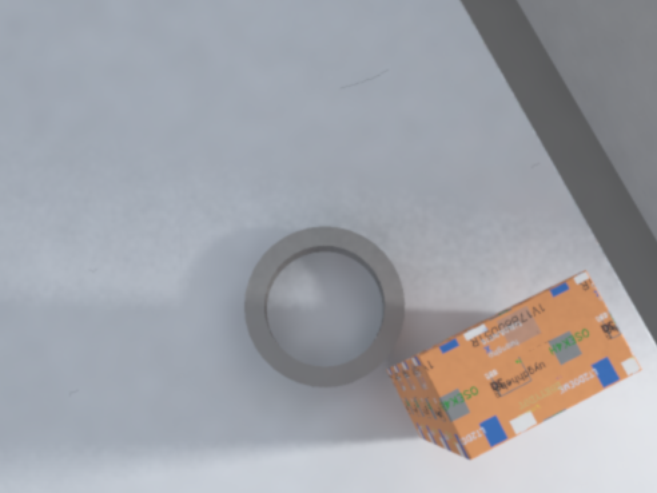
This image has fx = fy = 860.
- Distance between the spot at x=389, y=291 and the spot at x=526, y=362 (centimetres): 18
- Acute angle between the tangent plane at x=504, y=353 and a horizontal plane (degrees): 0
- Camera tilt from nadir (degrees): 10
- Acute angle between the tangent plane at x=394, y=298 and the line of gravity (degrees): 90
